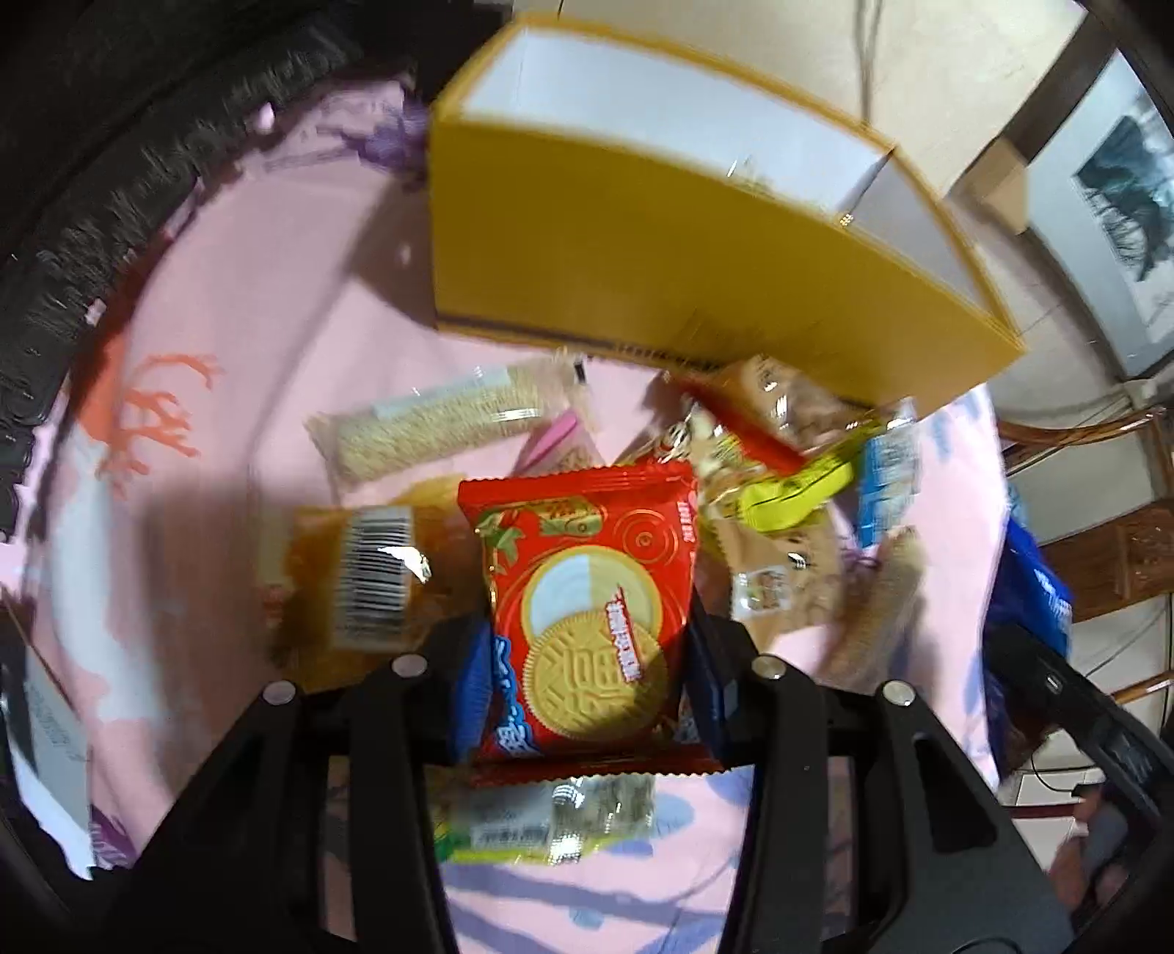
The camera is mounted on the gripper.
Prompt: The green packet at column 544, row 823 is the target. Which way does the pink cloth at column 291, row 303 have to move in the image to reach it, right or left?
Response: Right

Prompt: Pretend the robot grabs the pink cloth at column 291, row 303 and brings it to the biscuit packet at column 588, row 555. Does the gripper carry it left or right in the frame?
Response: Right

Prompt: If the green packet at column 544, row 823 is the reference, is the pink cloth at column 291, row 303 farther from the camera or closer?
Response: Farther

Prompt: Against the pink cloth at column 291, row 303, is the green packet at column 544, row 823 down or up in the picture?
Response: Down

Prompt: To put the pink cloth at column 291, row 303 at the biscuit packet at column 588, row 555, which way in the frame must it move? Answer with up or down.
Response: Down

